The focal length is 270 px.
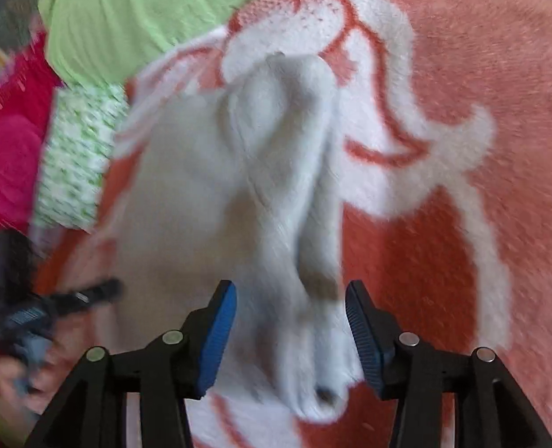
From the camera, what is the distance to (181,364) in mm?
72

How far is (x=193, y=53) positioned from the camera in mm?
406

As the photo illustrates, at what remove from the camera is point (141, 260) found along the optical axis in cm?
21.1

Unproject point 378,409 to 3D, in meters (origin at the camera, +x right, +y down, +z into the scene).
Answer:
(0.060, 0.113, 0.127)

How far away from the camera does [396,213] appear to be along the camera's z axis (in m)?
0.181

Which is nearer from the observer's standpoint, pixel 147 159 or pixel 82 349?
pixel 147 159

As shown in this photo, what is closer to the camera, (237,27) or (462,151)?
(462,151)

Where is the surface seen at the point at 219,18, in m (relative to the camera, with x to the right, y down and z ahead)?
(-0.098, -0.334, 0.342)

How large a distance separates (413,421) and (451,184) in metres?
0.162

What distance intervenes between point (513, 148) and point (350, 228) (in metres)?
0.139

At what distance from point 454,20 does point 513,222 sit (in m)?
0.215

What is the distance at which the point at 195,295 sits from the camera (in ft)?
0.549

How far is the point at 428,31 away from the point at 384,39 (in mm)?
50

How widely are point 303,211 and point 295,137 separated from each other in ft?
0.190

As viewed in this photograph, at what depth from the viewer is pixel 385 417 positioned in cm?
12.2

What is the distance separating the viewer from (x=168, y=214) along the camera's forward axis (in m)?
0.208

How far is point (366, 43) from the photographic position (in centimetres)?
23.0

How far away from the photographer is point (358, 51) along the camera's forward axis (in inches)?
9.16

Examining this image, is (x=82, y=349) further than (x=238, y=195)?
Yes

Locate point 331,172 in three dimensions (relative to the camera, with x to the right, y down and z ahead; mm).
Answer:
(36, -33, 172)

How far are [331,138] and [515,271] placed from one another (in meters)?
0.151

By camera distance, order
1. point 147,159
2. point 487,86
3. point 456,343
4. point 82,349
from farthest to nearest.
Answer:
point 82,349
point 147,159
point 487,86
point 456,343

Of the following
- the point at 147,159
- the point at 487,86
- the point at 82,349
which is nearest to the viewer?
the point at 487,86
